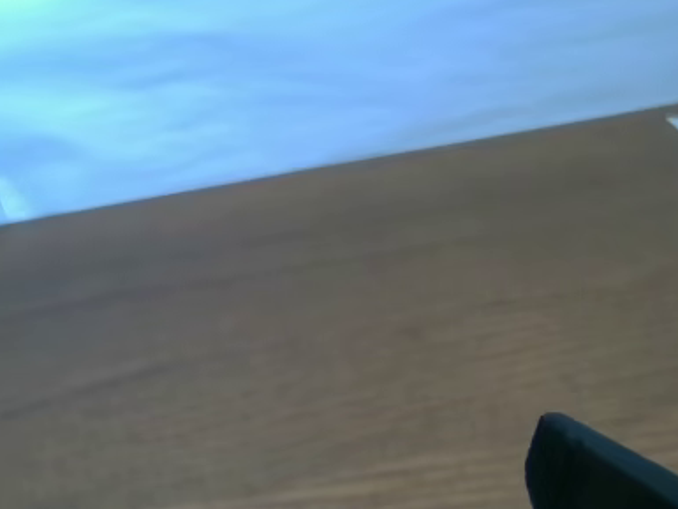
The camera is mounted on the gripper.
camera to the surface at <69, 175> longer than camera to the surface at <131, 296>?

Yes

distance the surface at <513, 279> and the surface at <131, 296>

13.1 in

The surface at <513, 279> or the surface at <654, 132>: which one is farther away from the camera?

The surface at <654, 132>

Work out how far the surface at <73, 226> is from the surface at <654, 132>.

25.8 in

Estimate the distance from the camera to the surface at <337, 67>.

24.1 in

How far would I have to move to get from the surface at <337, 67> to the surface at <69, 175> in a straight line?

12.3 in

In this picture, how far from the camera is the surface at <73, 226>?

23.7 in

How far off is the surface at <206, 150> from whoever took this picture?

24.7 in

